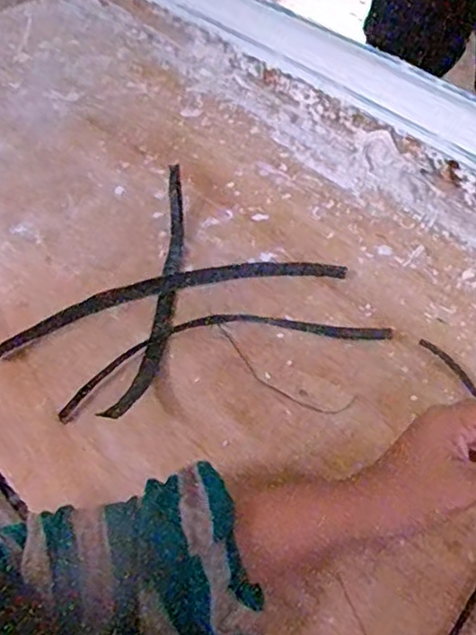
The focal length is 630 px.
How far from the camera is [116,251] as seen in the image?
1.921ft

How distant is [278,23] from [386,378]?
0.487 meters

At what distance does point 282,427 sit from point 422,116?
0.372 meters

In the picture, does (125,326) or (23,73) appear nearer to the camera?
(125,326)

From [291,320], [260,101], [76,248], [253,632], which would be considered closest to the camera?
[253,632]

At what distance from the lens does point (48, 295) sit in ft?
1.817

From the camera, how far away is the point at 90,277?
0.571m

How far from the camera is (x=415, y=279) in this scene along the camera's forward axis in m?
0.563

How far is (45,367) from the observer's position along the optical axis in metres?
0.503

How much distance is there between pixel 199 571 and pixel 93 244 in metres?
0.338

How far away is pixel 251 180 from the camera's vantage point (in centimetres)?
64.9

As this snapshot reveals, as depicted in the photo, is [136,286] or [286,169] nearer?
[136,286]

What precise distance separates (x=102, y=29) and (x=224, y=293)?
1.656 ft

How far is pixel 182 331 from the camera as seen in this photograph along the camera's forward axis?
1.715 ft

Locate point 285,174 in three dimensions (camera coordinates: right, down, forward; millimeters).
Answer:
(49, -150, 654)

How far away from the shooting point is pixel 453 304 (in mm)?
544

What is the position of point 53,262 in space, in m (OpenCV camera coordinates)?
(-0.169, -0.050, 0.580)

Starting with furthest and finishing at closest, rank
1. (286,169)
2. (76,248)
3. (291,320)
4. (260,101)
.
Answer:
(260,101), (286,169), (76,248), (291,320)

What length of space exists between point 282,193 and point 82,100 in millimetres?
282

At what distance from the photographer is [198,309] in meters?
0.535

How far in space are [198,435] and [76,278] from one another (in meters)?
0.196

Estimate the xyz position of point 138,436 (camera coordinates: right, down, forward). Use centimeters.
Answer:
(-7.3, 8.7, 46.7)

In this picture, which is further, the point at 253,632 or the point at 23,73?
the point at 23,73
